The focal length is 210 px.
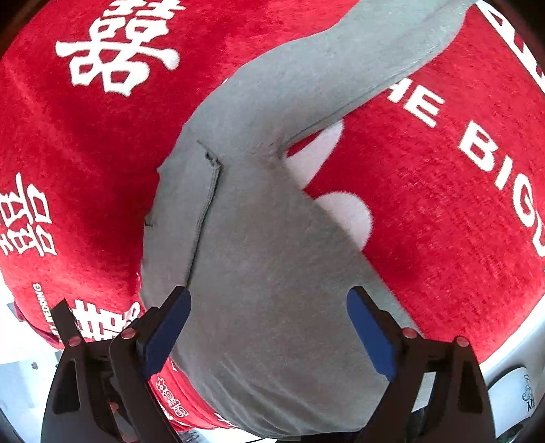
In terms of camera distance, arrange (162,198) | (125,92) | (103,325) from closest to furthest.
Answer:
(125,92) < (162,198) < (103,325)

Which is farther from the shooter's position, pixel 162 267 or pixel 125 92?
pixel 162 267

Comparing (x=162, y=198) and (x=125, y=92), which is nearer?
(x=125, y=92)

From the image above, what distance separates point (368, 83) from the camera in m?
0.136

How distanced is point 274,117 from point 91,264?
20.43 inches

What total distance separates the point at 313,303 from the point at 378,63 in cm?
21.1

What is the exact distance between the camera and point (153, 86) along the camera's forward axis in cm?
22.0

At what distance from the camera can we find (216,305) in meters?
0.235

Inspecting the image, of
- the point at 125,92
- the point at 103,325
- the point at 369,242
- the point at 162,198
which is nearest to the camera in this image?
the point at 369,242

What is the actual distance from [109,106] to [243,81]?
19.5cm

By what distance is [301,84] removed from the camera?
0.554ft

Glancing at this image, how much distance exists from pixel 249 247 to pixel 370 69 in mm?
201

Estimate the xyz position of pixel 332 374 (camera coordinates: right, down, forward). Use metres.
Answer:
(0.053, 0.131, 0.144)

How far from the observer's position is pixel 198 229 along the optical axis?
248 millimetres

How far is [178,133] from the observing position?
0.302m

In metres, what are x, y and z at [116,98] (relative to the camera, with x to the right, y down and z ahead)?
(-0.216, -0.175, 0.200)

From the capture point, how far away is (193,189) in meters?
0.257

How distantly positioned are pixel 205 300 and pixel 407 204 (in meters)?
0.243

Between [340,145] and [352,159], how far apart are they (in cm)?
1.5

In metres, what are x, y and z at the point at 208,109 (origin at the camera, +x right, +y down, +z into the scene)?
(-0.084, -0.149, 0.247)

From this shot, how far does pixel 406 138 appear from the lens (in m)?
0.124

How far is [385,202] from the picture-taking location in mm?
132
